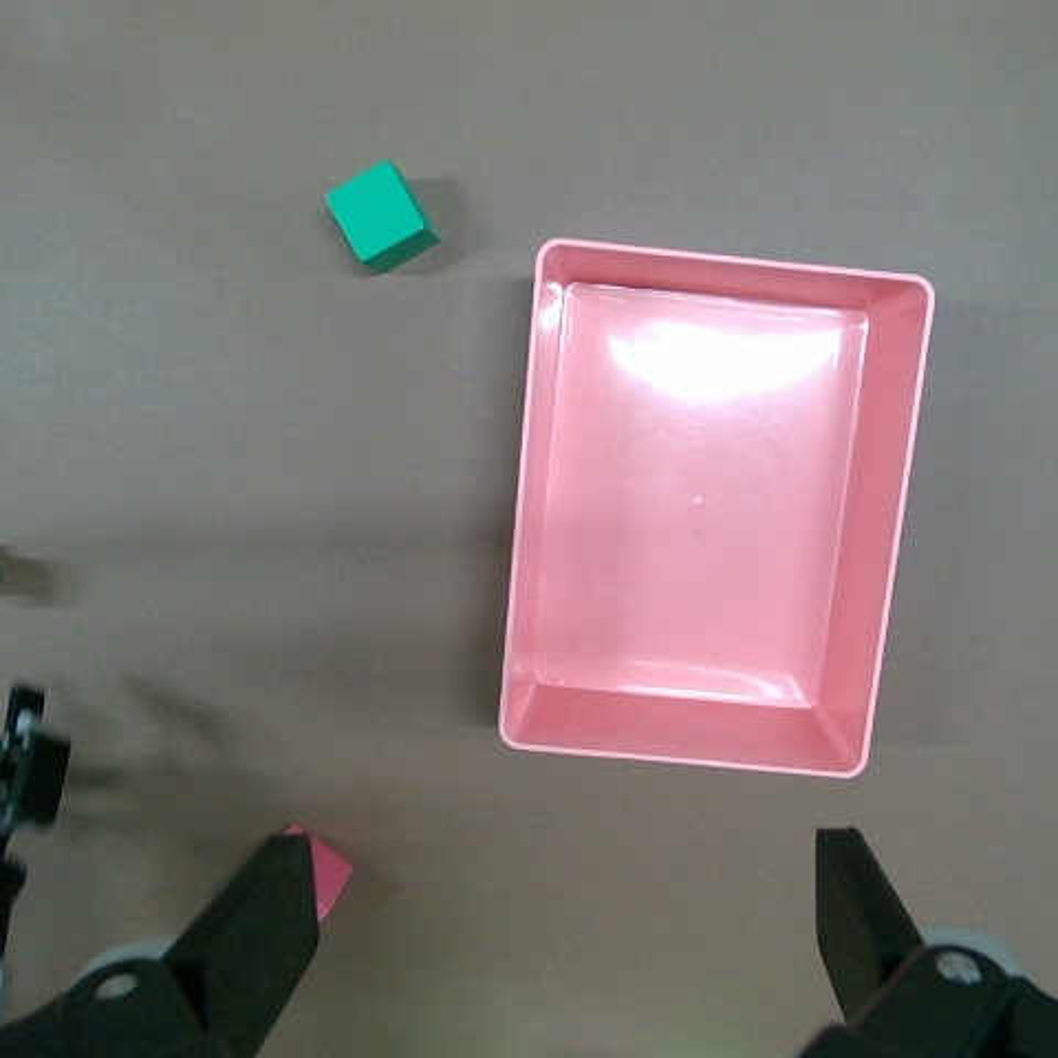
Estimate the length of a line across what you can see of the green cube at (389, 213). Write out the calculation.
Real span ≈ 5.3 cm
Edges: (346, 238), (415, 199)
Apparent span = √((415 - 346)² + (238 - 199)²) = 79 px
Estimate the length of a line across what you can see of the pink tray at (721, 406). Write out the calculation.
Real span ≈ 33.0 cm
Edges: (687, 760), (737, 258)
Apparent span = √((737 - 687)² + (760 - 258)²) = 504 px
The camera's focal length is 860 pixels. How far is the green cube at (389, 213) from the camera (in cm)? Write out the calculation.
Depth = focal length × real span / apparent span = 860 × 5.3 / 79 = 57.7 cm
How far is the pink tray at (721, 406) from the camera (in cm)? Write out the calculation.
Depth = focal length × real span / apparent span = 860 × 33.0 / 504 = 56.3 cm
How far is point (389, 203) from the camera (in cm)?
55.7
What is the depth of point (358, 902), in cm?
68.8
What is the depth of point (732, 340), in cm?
61.8
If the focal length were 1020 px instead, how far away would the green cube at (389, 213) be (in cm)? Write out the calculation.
Depth = focal length × real span / apparent span = 1020 × 5.3 / 79 = 68.4 cm
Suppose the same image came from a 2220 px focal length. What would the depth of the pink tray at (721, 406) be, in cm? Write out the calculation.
Depth = focal length × real span / apparent span = 2220 × 33.0 / 504 = 145.4 cm
